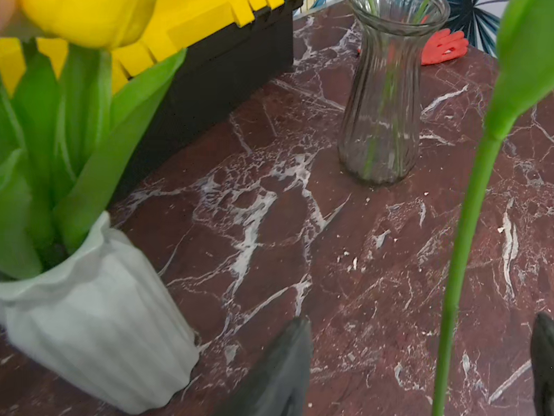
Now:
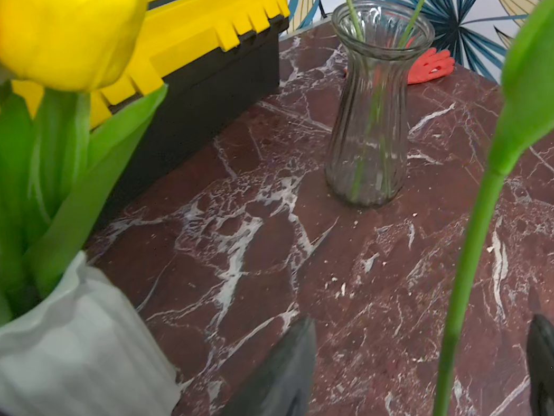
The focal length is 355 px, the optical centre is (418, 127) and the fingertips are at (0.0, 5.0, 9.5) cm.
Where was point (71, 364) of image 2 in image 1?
[98, 318]
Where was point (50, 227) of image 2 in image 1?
[75, 185]
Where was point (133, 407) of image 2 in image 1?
[155, 365]
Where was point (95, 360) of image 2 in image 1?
[119, 316]
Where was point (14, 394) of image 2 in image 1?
[46, 344]
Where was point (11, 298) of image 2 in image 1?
[41, 253]
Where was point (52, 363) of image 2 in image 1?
[79, 316]
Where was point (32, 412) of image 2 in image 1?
[63, 363]
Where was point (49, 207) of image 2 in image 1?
[75, 166]
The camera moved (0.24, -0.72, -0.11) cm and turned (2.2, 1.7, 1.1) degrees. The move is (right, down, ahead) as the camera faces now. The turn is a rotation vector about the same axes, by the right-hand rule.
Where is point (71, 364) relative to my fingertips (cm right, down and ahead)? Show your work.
Same point in image 1: (98, 318)
Lens distortion: small, but non-square pixels can throw off triangulation
Estimated depth ≈ 17.6 cm
Right of the camera ≈ -17.3 cm
Down from the camera ≈ 11.0 cm
Offset = (right, down, depth) - fingertips = (-17.3, 11.0, 17.6) - (0.0, 5.0, 9.5) = (-17.3, 6.0, 8.1) cm
Is that point where the fingertips would close? no
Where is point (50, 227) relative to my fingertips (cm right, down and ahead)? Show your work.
Same point in image 1: (75, 185)
Lens distortion: small, but non-square pixels can throw off triangulation
Estimated depth ≈ 14.7 cm
Right of the camera ≈ -15.3 cm
Down from the camera ≈ 3.9 cm
Offset = (right, down, depth) - fingertips = (-15.3, 3.9, 14.7) - (0.0, 5.0, 9.5) = (-15.3, -1.1, 5.2) cm
Is that point where the fingertips would close? no
